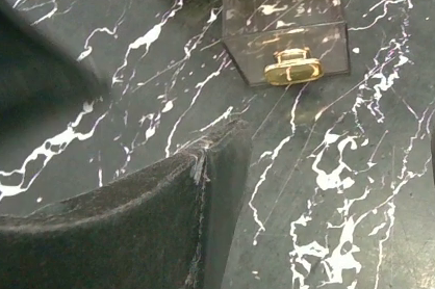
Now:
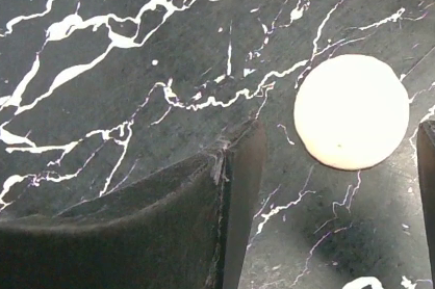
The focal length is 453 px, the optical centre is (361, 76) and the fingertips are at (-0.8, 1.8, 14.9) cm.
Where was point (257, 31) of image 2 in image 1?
[121, 153]
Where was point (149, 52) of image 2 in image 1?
[34, 193]
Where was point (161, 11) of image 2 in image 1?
[42, 158]
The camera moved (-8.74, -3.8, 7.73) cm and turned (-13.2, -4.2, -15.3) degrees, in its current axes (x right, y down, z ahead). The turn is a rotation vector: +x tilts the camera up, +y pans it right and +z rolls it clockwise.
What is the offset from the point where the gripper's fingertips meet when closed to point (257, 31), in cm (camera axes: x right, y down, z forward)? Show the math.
Same point in image 1: (121, 153)
Lens distortion: small
Corrected for the turn = (121, 153) rotated by (13.2, 4.2, 15.3) degrees = (163, -11)
Disparity in x = 163 - 257 = -94 px
Pixels from centre = 163 - 361 = -198 px
Depth = (focal length · move right - pixels from centre · move ahead) / disparity = (453 · (-8.74) - (-198) · 7.73) / (-94) = (-3959.22 - (-1530.54)) / (-94) = -2428.68 / (-94) = 25.8 cm
Right of the camera = (x - centre x) · depth / focal length = (257 - 361) · 25.8 / 453 = -5.9 cm
Down from the camera = (y - centre y) · depth / focal length = (31 - 76) · 25.8 / 453 = -2.6 cm
Offset = (right, down, depth) - fingertips = (-5.9, -2.6, 25.8) - (-0.8, 1.8, 14.9) = (-5.1, -4.4, 10.9) cm
Between the fingers? no
